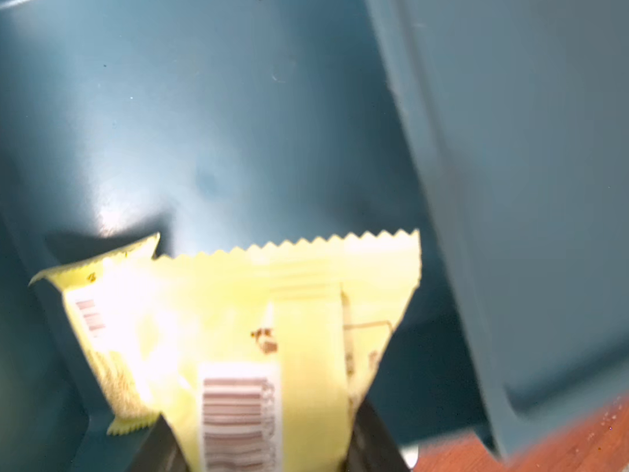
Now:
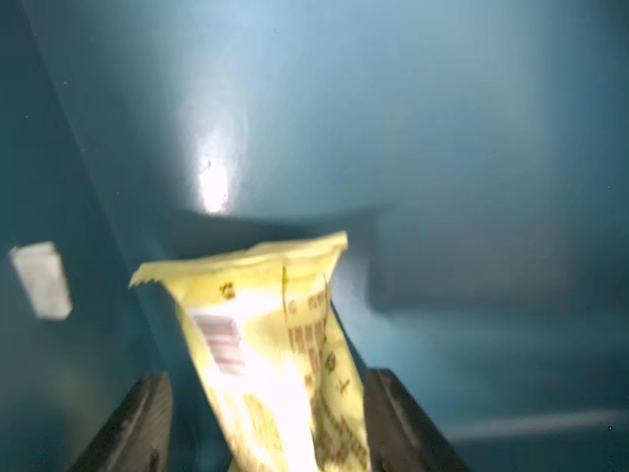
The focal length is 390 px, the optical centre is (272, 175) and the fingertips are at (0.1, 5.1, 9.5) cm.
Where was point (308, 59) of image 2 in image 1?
[135, 140]
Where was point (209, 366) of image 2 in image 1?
[86, 336]
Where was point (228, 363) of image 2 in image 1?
[96, 329]
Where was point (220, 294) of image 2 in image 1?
[87, 280]
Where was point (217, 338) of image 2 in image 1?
[88, 311]
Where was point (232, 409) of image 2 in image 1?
[104, 365]
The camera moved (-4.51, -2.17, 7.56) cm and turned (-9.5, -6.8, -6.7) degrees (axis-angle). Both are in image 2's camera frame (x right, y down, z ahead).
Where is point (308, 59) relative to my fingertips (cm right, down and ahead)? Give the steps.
In image 1: (135, 140)
Lens distortion: small
With the camera's turn undone = (135, 140) rotated by (9.5, 6.8, 6.7) degrees = (190, 62)
Disparity in x = 190 - 308 = -118 px
Pixels from centre = 190 - 272 = -82 px
Depth = (focal length * move right - pixels from centre * move ahead) / disparity = (390 * (-4.51) - (-82) * 7.56) / (-118) = (-1758.9 - (-619.92)) / (-118) = -1138.98 / (-118) = 9.7 cm
Right of the camera: about 0.9 cm
Down from the camera: about -2.7 cm
Offset = (right, down, depth) - fingertips = (0.9, -2.7, 9.7) - (0.1, 5.1, 9.5) = (0.8, -7.8, 0.2) cm
Between the fingers? no
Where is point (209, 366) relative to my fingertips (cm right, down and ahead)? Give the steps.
In image 1: (86, 336)
Lens distortion: small
With the camera's turn undone = (86, 336) rotated by (9.5, 6.8, 6.7) degrees = (135, 241)
Disparity in y = 241 - 366 = -125 px
Pixels from centre = 241 - 175 = 66 px
Depth = (focal length * move down - pixels from centre * move ahead) / disparity = (390 * (-2.17) - 66 * 7.56) / (-125) = (-846.3 - 498.96) / (-125) = -1345.26 / (-125) = 10.8 cm
Right of the camera: about -1.7 cm
Down from the camera: about 4.9 cm
Offset = (right, down, depth) - fingertips = (-1.7, 4.9, 10.8) - (0.1, 5.1, 9.5) = (-1.8, -0.2, 1.3) cm
Between the fingers? maybe
